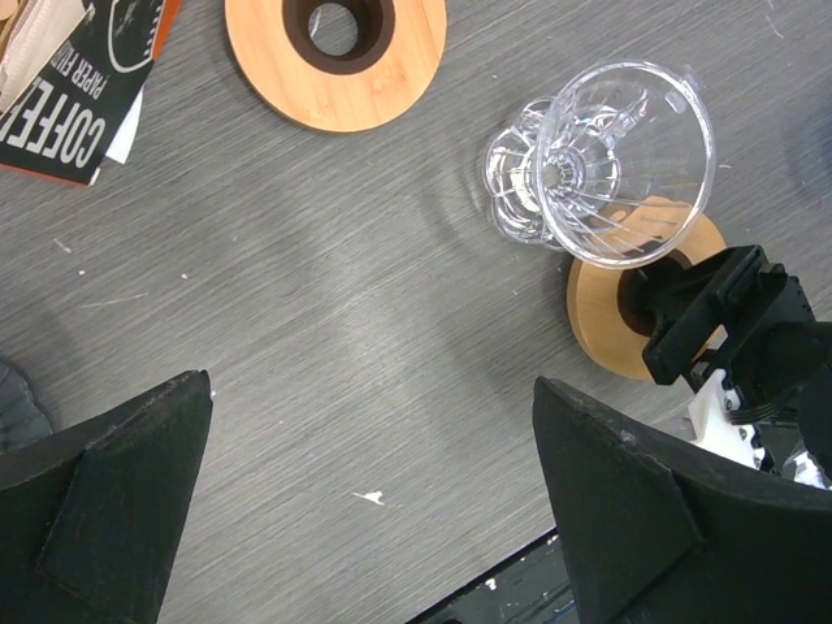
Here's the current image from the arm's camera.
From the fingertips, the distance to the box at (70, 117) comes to 19.2 centimetres.
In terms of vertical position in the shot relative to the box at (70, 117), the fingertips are further down.
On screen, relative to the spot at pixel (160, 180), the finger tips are lower.
